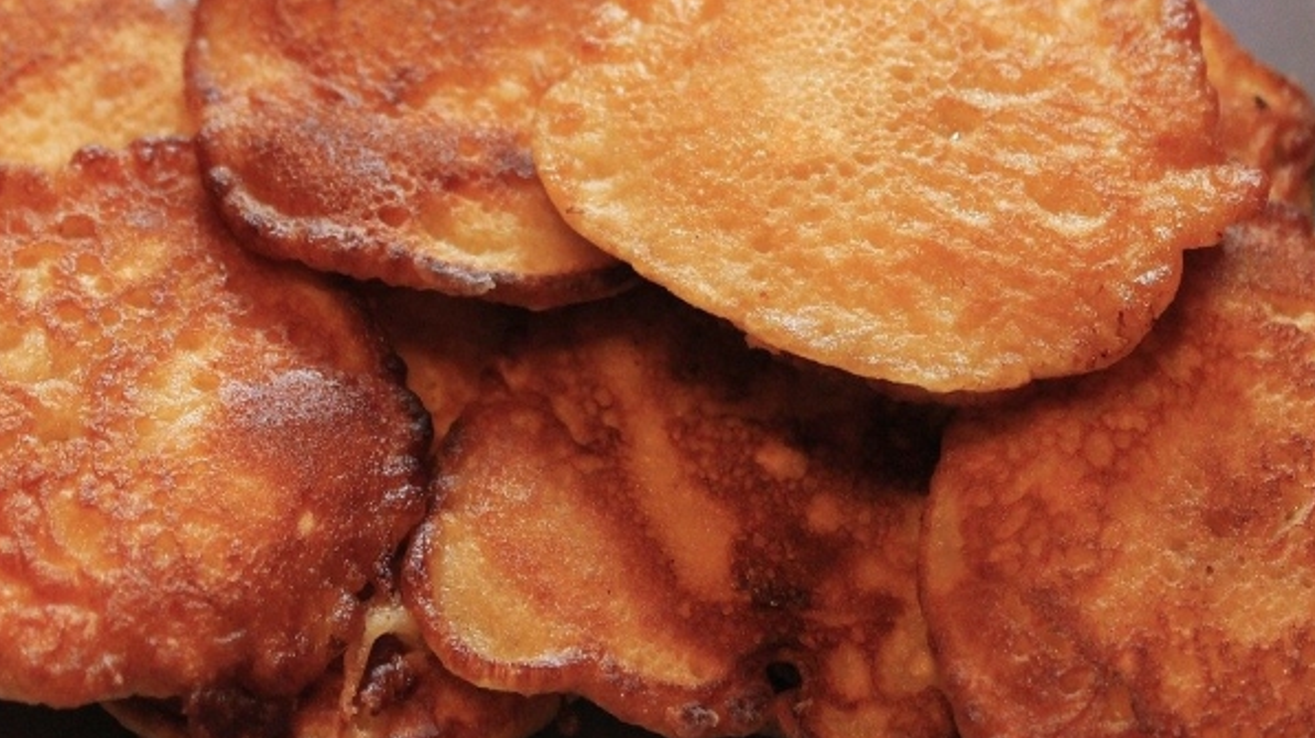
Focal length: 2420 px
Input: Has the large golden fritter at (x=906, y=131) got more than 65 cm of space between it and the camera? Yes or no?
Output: no
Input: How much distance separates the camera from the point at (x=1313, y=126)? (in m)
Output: approximately 0.346 m
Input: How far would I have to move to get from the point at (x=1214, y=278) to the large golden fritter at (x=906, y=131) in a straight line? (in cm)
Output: approximately 4.7 cm
